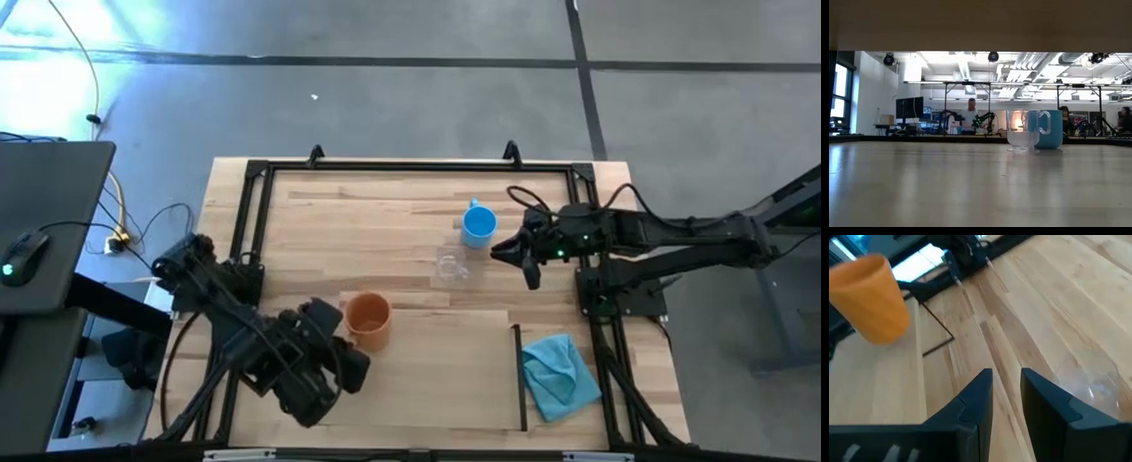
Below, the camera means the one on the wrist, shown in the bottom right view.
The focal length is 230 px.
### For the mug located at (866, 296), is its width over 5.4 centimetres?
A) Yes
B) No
A

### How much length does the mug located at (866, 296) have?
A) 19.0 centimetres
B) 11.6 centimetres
B

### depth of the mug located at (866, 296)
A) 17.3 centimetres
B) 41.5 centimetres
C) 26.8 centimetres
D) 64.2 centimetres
C

